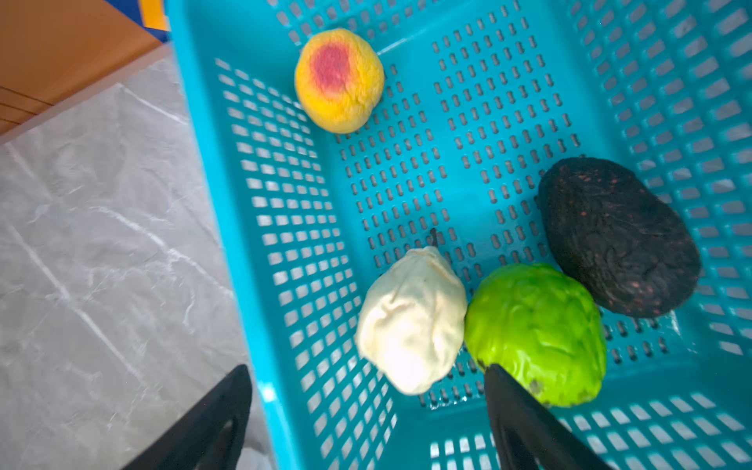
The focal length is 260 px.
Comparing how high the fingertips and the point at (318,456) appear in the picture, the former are higher.
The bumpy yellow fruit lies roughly 7 inches from the fingertips.
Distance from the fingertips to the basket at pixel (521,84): 8 inches.
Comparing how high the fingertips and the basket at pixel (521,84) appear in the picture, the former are lower.
